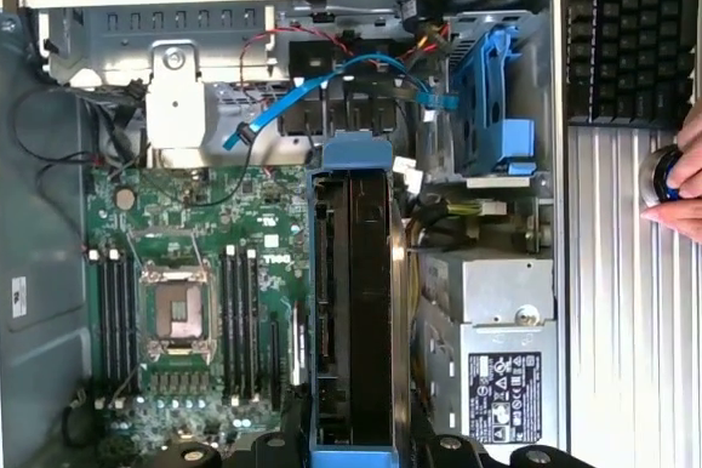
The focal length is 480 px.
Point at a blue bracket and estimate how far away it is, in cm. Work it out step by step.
Pixel: (498, 142)
Edge pixels: (485, 34), (500, 169)
Apparent span = √((500 − 485)² + (169 − 34)²) = 136 px
True span ≈ 10.6 cm
Depth = focal length × true span / apparent span = 480 × 10.6 / 136 = 37.4 cm
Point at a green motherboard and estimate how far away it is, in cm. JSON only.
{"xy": [199, 278], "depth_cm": 47.7}
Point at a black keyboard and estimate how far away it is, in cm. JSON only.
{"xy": [633, 11], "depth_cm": 45.7}
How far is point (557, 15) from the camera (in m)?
0.321
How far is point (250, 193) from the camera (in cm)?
48.0
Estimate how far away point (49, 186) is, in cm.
41.1
